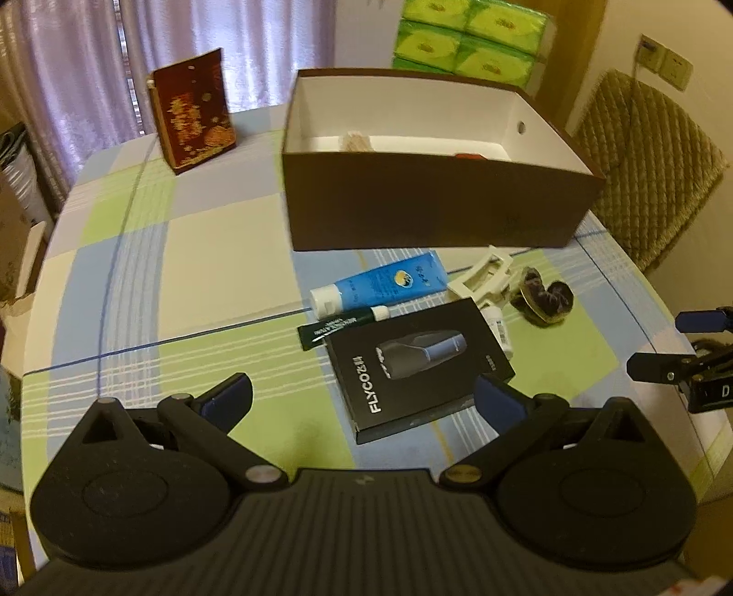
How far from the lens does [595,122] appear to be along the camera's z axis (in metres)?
0.691

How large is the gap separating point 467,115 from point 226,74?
3.768 ft

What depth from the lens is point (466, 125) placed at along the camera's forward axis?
1.609 feet

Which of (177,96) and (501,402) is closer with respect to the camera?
(501,402)

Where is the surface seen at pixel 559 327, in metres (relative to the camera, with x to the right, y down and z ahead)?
(0.207, 0.036, 0.318)

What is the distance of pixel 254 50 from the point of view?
41.73 inches

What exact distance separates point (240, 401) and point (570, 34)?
1045 millimetres

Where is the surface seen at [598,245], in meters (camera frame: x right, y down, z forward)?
(0.334, -0.068, 0.401)

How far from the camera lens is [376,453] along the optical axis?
240 millimetres

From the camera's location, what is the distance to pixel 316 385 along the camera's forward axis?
27.2 centimetres

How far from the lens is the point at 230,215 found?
38.1 centimetres

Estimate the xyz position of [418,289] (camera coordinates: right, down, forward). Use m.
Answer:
(0.052, -0.004, 0.331)

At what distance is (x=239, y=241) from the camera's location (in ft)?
1.173

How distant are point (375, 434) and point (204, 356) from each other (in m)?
0.164

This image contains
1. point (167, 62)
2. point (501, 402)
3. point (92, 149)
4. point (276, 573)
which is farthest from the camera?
point (92, 149)

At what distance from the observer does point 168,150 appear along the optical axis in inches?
15.36

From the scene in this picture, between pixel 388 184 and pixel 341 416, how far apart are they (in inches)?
7.87

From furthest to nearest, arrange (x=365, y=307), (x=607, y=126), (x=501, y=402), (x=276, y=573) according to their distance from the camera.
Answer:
(x=607, y=126) > (x=365, y=307) > (x=501, y=402) > (x=276, y=573)

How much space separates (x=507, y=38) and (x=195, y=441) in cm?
62.2

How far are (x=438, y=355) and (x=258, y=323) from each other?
162 mm

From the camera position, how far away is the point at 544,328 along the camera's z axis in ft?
1.041

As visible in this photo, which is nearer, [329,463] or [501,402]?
[501,402]

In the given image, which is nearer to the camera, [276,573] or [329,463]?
[276,573]
